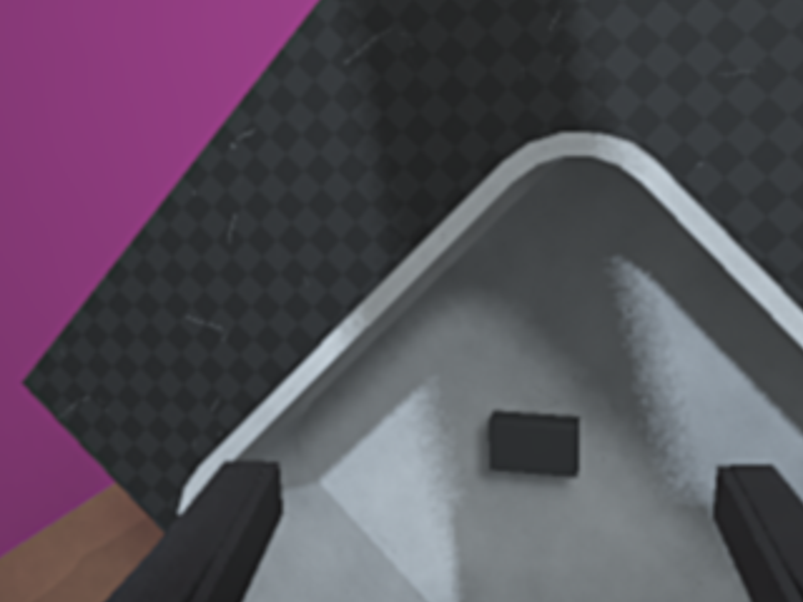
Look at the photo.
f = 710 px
Q: Shift needed to aim at the bin at (x=621, y=543), excluding any forward motion in millimeters? Answer in JSON. Use signs: + is right and down.
A: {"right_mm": 50, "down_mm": 118}
Q: do i go right to grab the block at (x=535, y=442)? Answer in JSON.
A: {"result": true}
